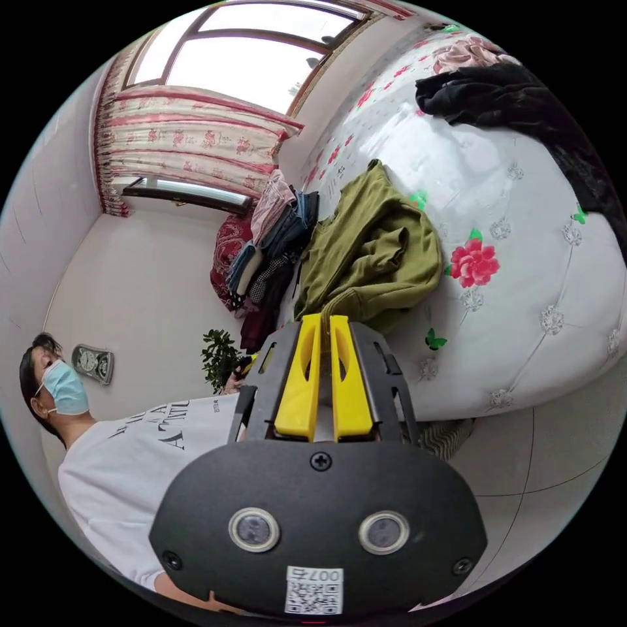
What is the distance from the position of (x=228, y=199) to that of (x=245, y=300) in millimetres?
1425

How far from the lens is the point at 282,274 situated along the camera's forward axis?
1433 mm

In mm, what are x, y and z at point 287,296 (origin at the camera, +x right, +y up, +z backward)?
(-213, 188, -1471)

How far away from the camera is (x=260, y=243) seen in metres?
1.245

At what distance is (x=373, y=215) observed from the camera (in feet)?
1.626

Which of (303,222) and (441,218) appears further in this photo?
(303,222)

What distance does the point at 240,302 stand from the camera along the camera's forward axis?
6.745 ft

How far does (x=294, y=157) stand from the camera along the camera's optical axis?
1890mm

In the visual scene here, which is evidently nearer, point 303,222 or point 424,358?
point 424,358

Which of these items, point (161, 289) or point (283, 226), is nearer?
point (283, 226)

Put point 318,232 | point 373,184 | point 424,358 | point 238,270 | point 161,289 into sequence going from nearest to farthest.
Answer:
point 424,358 < point 373,184 < point 318,232 < point 238,270 < point 161,289

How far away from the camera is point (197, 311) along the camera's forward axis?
212.2 cm

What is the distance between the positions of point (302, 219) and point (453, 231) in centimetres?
98.6

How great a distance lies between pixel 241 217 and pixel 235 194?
0.397 metres

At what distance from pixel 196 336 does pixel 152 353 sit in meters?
0.618

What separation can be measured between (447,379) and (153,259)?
3.250m

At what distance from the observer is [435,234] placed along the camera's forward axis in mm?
351

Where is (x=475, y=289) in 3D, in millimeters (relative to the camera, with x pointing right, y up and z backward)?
(312, 59, -270)

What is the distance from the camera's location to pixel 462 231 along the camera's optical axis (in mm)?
299

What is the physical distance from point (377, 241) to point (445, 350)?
366 millimetres

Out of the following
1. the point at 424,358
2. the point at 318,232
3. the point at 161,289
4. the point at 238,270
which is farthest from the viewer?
the point at 161,289

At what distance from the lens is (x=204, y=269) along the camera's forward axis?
2.346 meters

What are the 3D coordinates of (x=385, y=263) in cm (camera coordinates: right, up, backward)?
(18.8, 14.6, -44.5)
